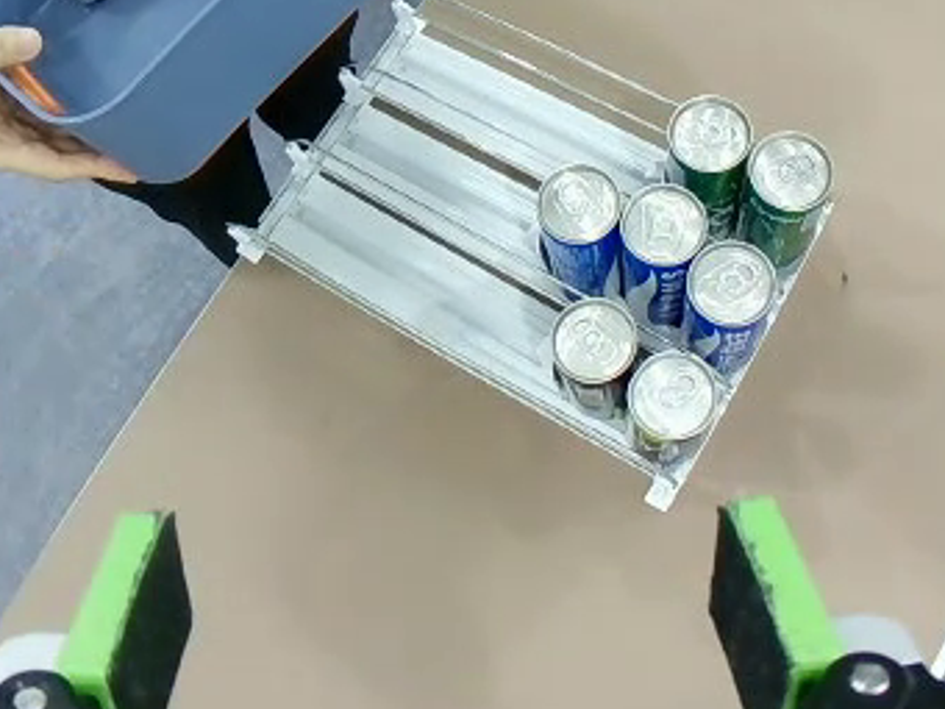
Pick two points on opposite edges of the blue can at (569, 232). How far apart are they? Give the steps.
Physical size ≈ 4.6 cm
Edge pixels: (540, 232), (618, 232)
Size in the image = 618 - 540 = 78 px
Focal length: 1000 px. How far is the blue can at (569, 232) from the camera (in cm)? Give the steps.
Distance from the camera = focal length × physical size / size in the image = 1000 × 4.6 / 78 = 59.0 cm
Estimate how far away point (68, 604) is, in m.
0.693
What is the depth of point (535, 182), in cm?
75.0
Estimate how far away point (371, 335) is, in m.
0.731
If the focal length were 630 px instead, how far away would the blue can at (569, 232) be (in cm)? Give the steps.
Distance from the camera = focal length × physical size / size in the image = 630 × 4.6 / 78 = 37.2 cm
